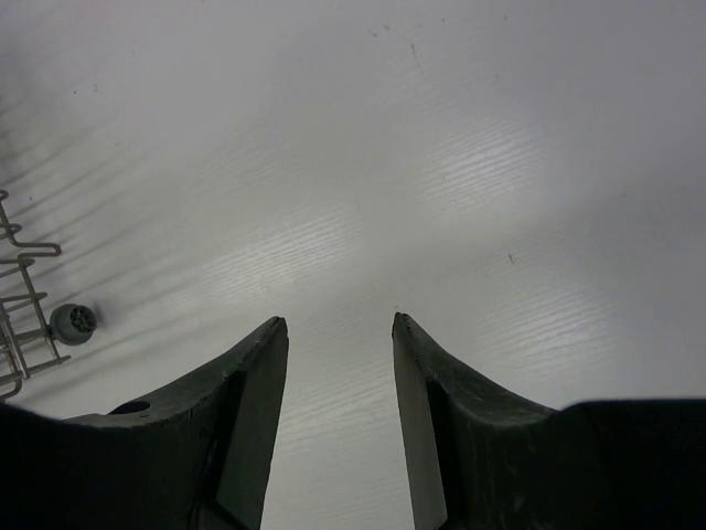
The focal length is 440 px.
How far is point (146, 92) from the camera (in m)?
0.356
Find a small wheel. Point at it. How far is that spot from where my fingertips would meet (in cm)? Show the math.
Where the fingertips would meet: pixel (339, 324), depth: about 14.9 cm
Small wheel: pixel (72, 322), depth: about 35.2 cm
Forward = object depth - fingertip depth = 35.2 - 14.9 = 20.3 cm
Right of the fingertips: about -22.6 cm
Down from the fingertips: about 2.6 cm
Distance = sqrt(forward^2 + right^2 + down^2) = sqrt(20.3^2 + (-22.6)^2 + 2.6^2) = 30.5 cm
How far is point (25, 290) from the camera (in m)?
0.390
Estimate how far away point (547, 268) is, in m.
0.313
